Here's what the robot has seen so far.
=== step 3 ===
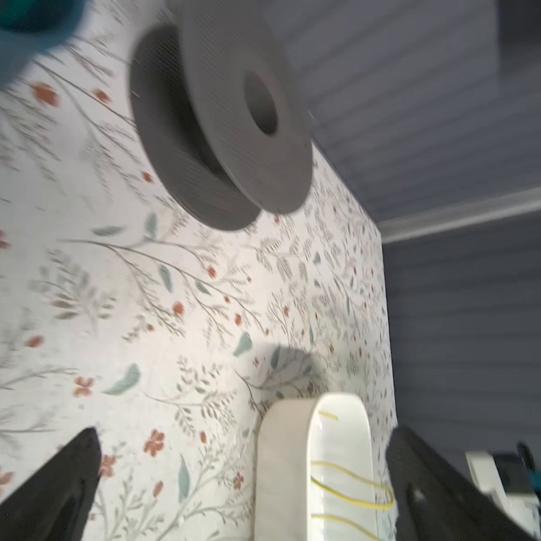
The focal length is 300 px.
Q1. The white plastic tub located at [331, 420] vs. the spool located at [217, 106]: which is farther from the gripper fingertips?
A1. the white plastic tub

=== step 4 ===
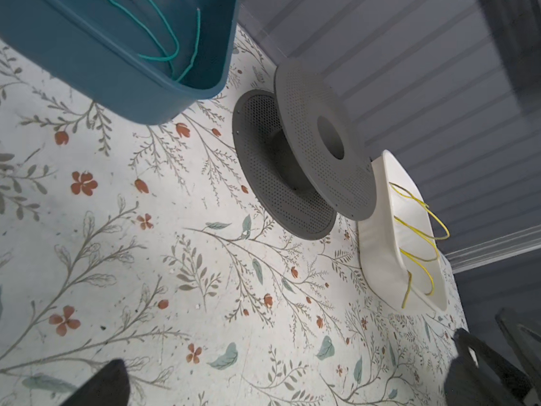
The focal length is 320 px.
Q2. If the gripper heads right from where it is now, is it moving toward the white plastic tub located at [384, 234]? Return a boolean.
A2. true

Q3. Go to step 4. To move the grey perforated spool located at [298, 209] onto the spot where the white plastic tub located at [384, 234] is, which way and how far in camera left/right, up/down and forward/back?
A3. right: 4.7 inches, then down: 1.3 inches, then forward: 2.0 inches

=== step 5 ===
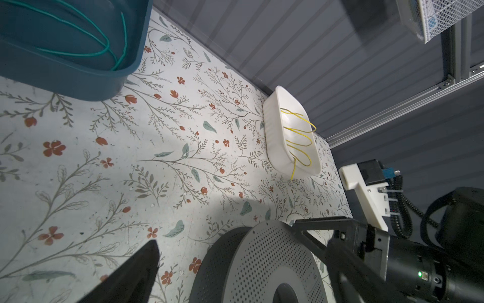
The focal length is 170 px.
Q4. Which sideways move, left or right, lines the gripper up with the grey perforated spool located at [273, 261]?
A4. right

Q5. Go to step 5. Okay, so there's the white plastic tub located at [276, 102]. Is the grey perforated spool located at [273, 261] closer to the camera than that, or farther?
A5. closer

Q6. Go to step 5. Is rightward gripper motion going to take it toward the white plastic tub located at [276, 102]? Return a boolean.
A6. true

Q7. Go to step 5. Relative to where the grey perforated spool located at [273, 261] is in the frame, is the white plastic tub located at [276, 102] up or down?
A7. up

